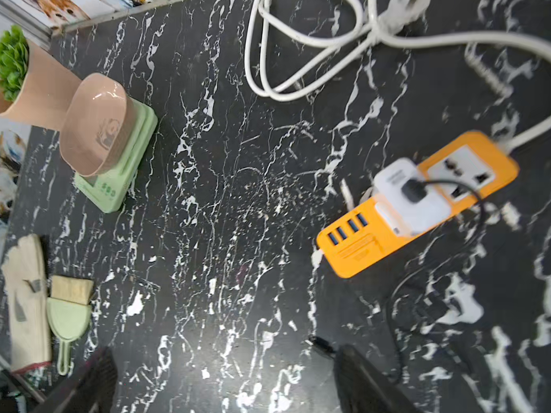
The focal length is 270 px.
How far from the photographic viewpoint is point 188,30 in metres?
0.43

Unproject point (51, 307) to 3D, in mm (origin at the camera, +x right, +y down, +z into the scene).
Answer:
(-426, 180, 438)

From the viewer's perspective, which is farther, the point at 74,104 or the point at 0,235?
the point at 0,235

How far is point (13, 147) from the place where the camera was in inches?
22.85

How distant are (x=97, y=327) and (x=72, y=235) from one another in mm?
174

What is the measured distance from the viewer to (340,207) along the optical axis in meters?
0.32

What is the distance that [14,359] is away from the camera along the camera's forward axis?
456 millimetres

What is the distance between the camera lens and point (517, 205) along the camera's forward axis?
271mm

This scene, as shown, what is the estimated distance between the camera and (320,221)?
0.32 metres

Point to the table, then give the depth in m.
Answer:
(229, 221), 0.355 m

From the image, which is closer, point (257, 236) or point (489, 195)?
point (489, 195)

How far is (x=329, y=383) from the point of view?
0.29m

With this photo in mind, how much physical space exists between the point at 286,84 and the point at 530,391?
1.146 feet

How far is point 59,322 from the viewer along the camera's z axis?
0.43 metres

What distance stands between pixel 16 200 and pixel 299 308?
692mm

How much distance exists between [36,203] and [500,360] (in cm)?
76.5

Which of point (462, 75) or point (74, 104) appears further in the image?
point (74, 104)

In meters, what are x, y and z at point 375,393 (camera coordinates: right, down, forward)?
(0.026, 0.048, 0.079)
